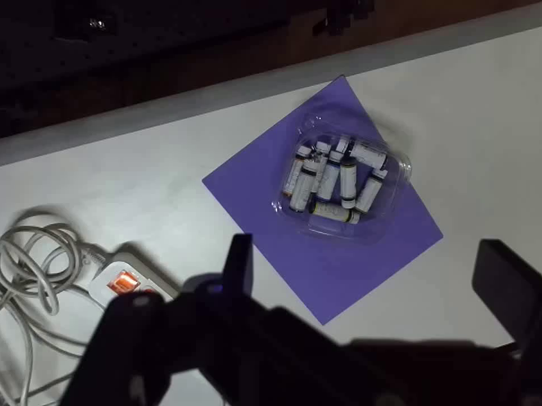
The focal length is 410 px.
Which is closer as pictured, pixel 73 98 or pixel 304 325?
pixel 304 325

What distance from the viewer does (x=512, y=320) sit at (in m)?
0.132

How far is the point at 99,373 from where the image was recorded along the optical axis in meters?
0.085

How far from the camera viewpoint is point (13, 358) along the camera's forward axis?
65.9cm

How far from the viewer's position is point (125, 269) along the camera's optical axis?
60.1cm

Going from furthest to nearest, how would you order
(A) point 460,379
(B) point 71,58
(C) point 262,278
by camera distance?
(C) point 262,278, (B) point 71,58, (A) point 460,379

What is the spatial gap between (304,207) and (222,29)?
0.894 ft

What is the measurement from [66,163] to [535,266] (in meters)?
0.806

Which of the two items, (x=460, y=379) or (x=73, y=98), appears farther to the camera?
(x=73, y=98)

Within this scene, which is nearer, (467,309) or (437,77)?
(437,77)

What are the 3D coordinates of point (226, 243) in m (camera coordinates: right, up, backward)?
(-0.069, -0.064, -0.651)

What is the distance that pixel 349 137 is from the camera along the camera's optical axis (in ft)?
1.997

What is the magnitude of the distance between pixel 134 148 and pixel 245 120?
162 mm

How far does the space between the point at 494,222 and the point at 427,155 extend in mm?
184

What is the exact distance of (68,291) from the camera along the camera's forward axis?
0.635 meters

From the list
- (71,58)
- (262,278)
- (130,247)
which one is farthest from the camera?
(262,278)

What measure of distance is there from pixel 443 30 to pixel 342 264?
0.393 m

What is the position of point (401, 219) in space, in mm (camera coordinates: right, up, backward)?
(217, -28, -679)

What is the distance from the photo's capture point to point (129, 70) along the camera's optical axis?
0.595m

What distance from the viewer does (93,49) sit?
544mm

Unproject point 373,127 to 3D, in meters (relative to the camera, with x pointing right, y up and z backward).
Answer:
(0.157, 0.116, -0.630)

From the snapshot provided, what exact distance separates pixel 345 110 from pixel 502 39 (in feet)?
0.872

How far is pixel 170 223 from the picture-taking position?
62.9 cm
